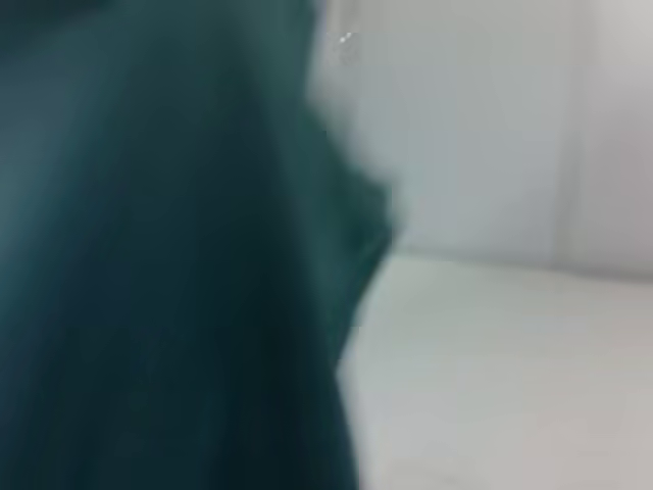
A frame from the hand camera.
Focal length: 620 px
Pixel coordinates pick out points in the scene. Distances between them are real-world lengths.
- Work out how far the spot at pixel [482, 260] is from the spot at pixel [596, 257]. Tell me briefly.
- They're about 17.8 centimetres apart.
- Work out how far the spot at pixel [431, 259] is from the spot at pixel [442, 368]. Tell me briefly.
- They're about 48.1 centimetres apart.
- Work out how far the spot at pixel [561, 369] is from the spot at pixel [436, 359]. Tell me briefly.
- They're about 11.7 centimetres apart.
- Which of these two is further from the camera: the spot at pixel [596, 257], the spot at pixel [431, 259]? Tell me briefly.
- It would be the spot at pixel [431, 259].
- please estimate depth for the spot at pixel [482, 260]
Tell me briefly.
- About 102.5 centimetres.
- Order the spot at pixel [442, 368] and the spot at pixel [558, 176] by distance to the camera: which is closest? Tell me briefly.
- The spot at pixel [442, 368] is nearer.
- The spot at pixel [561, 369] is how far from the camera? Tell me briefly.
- That's 59.0 centimetres.
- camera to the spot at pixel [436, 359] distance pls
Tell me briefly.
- It's 62.3 centimetres away.
